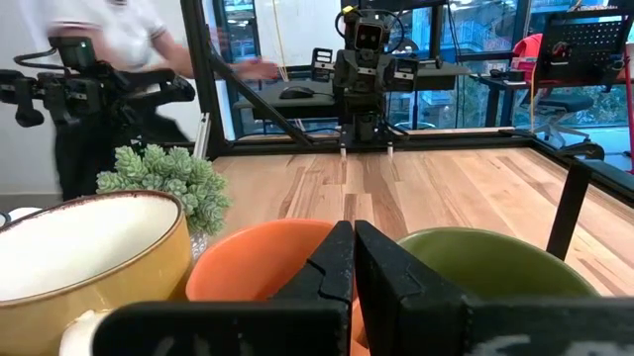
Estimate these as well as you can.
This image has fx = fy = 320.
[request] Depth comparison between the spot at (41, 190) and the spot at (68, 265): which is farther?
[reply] The spot at (41, 190)
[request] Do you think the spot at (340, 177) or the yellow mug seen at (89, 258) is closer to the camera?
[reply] The yellow mug seen at (89, 258)
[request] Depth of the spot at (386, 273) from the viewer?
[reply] 68 millimetres
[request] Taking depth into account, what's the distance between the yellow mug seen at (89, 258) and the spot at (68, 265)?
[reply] 10 millimetres
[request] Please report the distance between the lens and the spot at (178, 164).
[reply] 339 millimetres
